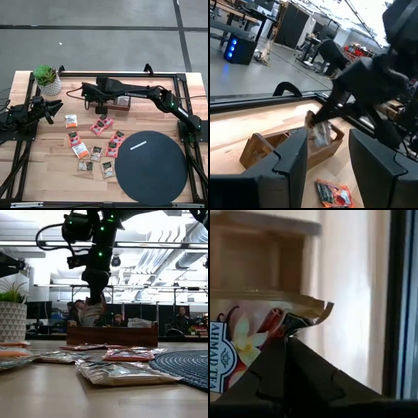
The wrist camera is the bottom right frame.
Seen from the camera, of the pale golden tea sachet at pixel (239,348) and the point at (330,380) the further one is the pale golden tea sachet at pixel (239,348).
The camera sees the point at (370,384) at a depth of 33.1 cm.
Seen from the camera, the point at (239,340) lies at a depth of 11.2 cm.
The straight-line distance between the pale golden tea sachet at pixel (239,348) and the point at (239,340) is 0.4 cm.
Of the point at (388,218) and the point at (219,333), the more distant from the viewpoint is the point at (388,218).
